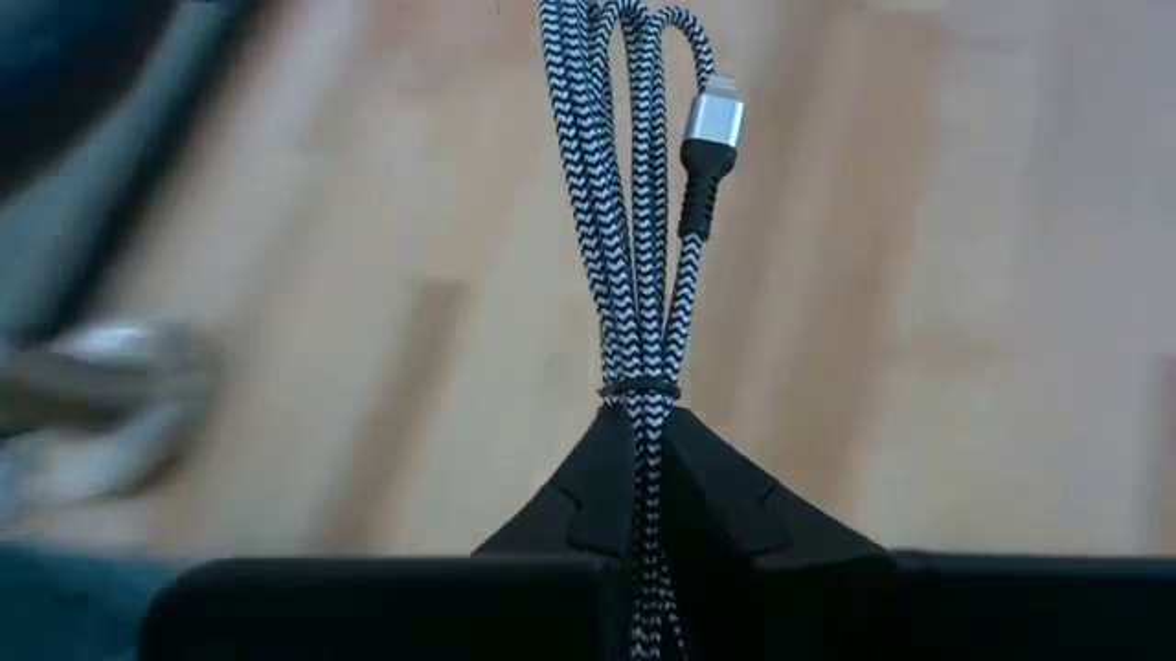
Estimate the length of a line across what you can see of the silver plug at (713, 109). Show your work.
Real span: about 1.0 cm
Edge pixels: (694, 105), (742, 115)
Apparent span = sqrt((742 - 694)^2 + (115 - 105)^2) = 49 px
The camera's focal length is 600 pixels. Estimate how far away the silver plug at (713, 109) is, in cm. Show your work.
Depth = focal length * real span / apparent span = 600 * 1.0 / 49 = 12.2 cm
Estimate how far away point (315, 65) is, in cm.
35.6
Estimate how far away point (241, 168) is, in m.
0.342
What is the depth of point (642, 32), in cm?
11.8
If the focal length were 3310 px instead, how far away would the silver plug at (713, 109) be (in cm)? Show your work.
Depth = focal length * real span / apparent span = 3310 * 1.0 / 49 = 67.6 cm
